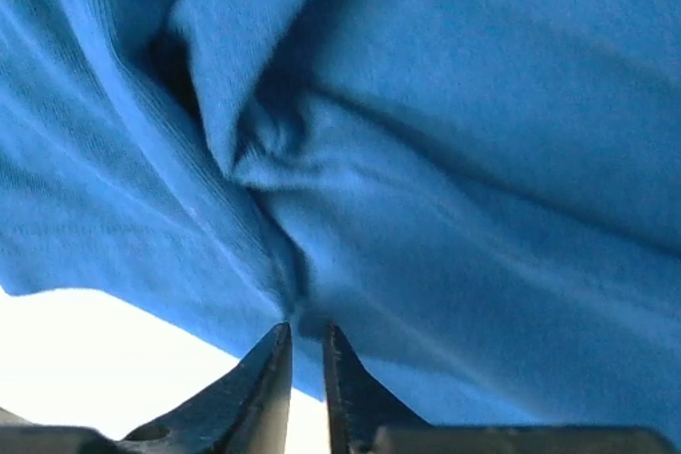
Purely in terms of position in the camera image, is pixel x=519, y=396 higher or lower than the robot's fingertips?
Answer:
lower
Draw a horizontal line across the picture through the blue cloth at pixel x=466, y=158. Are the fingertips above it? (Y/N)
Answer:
N
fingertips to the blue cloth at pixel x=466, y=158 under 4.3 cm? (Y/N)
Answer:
N
